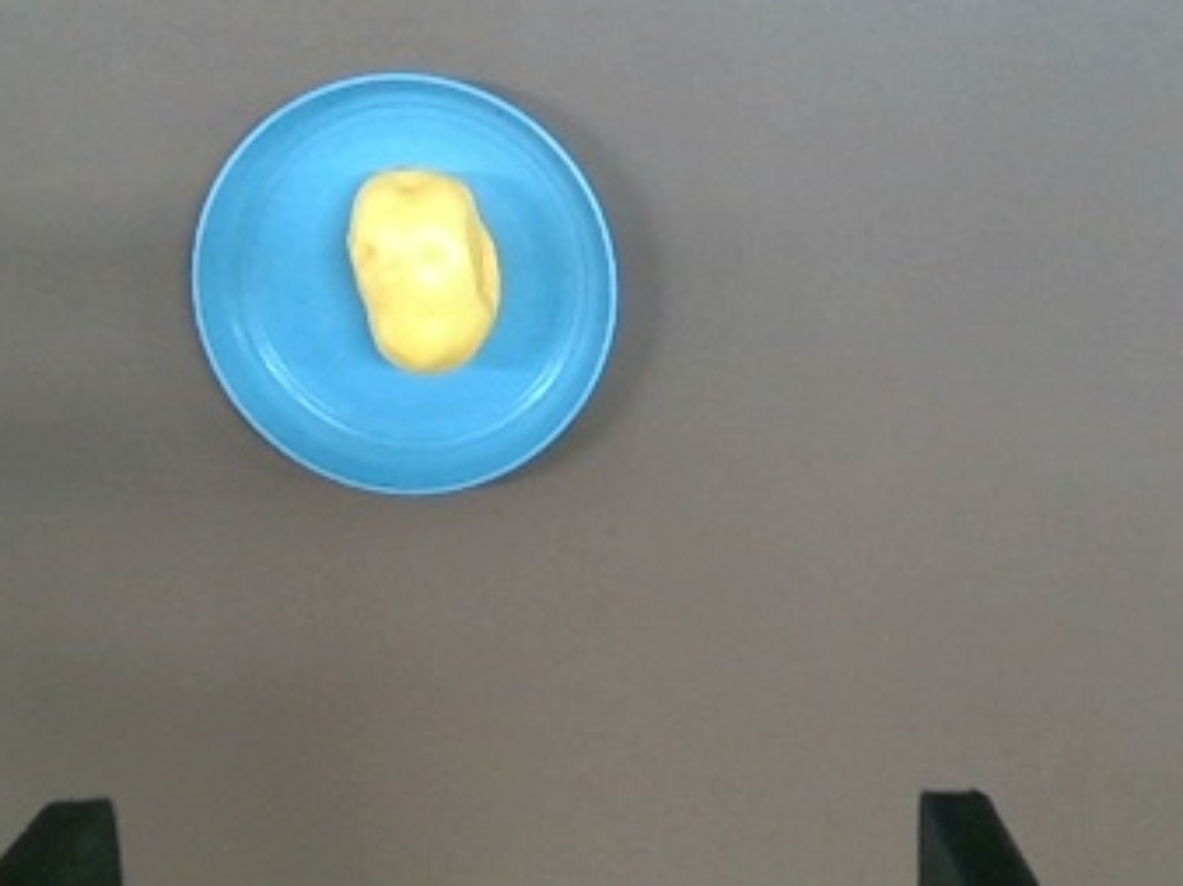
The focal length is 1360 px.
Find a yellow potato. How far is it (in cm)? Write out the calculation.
Position in the image: (428, 264)
Opposite edges: (400, 171), (454, 370)
Span in the image = √((454 − 400)² + (370 − 171)²) = 206 px
Physical span ≈ 9.2 cm
Distance = focal length × physical span ÷ span in the image = 1360 × 9.2 ÷ 206 = 60.7 cm
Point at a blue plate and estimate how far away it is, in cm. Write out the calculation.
Position in the image: (295, 355)
Opposite edges: (194, 283), (614, 283)
Span in the image = 614 − 194 = 420 px
Physical span ≈ 19.7 cm
Distance = focal length × physical span ÷ span in the image = 1360 × 19.7 ÷ 420 = 63.8 cm
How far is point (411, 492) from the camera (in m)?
0.651
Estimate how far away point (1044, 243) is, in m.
0.631
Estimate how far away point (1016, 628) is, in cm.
67.1
